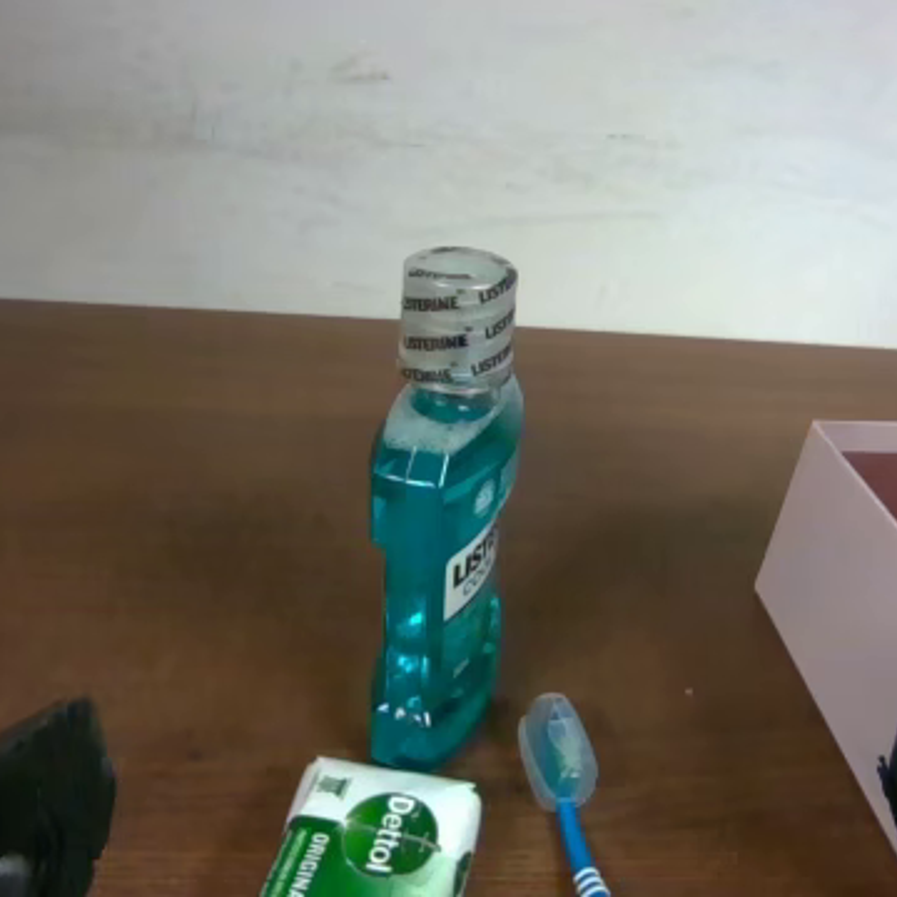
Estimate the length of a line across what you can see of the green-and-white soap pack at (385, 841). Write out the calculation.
Real size ≈ 5.3 cm
Edges: (288, 826), (473, 856)
Size in the image = √((473 - 288)² + (856 - 826)²) = 187 px
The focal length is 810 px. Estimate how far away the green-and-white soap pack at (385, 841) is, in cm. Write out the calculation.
Depth = focal length × real size / size in the image = 810 × 5.3 / 187 = 23.0 cm
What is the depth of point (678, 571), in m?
0.394
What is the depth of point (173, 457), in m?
0.435
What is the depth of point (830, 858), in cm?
27.0
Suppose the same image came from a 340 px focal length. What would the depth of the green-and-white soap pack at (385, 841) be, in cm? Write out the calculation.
Depth = focal length × real size / size in the image = 340 × 5.3 / 187 = 9.6 cm
